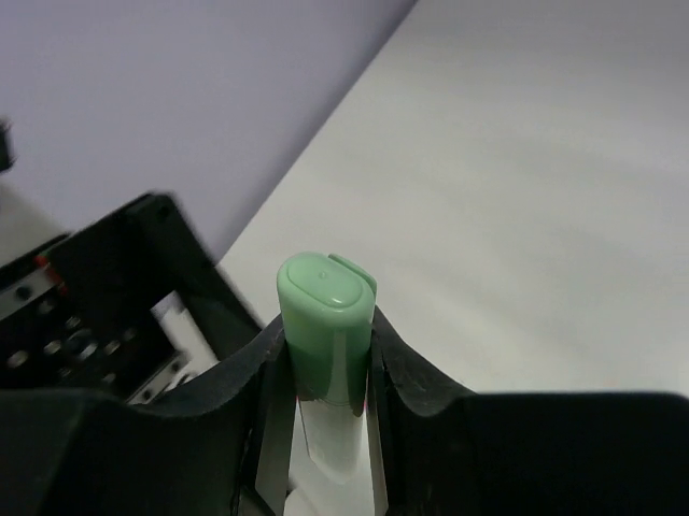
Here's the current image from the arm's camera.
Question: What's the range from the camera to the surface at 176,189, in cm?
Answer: 62.8cm.

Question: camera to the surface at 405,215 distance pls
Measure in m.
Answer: 0.540m.

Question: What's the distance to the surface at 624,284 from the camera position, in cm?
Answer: 37.7cm.

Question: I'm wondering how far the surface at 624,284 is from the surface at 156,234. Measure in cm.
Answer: 38.4cm.

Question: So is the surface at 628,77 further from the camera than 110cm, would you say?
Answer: Nope.

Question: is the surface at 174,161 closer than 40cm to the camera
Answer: Nope.

